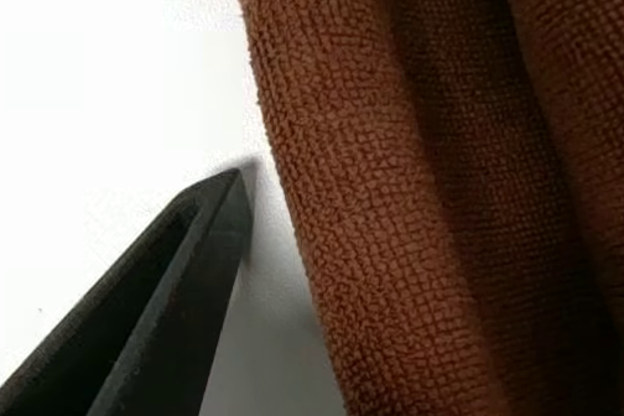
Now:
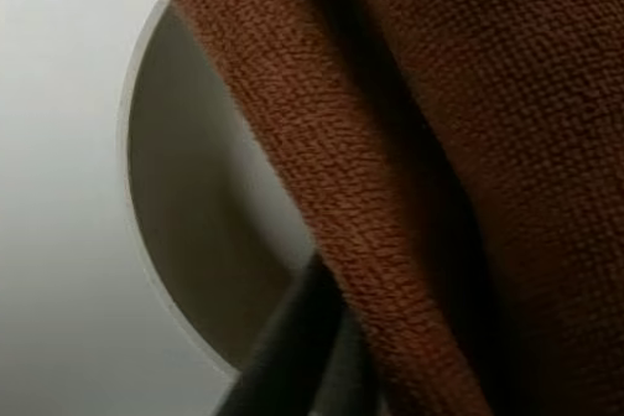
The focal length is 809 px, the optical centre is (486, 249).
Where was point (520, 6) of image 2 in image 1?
moved
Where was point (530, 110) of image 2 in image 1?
moved
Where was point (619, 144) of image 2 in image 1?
moved
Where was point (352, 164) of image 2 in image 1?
moved
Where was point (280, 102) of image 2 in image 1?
moved
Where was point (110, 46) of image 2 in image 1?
out of view
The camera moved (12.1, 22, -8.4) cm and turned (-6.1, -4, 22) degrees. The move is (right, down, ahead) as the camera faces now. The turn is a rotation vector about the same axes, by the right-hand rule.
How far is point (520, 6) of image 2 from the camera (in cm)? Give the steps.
Match in image 1: it moved, so can't triangulate
Depth ≈ 10.8 cm
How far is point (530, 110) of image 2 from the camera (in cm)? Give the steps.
Match in image 1: it moved, so can't triangulate
Depth ≈ 10.9 cm
